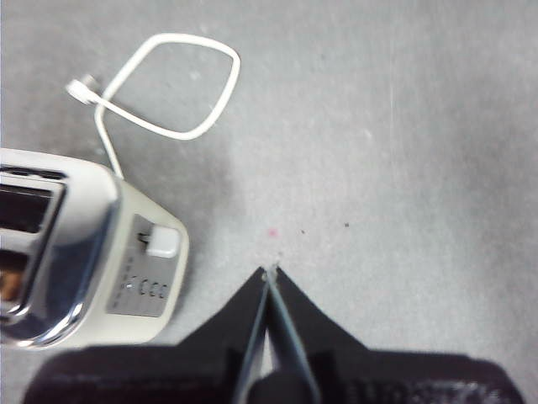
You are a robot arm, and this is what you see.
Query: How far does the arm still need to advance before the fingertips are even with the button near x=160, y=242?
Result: 6.5 inches
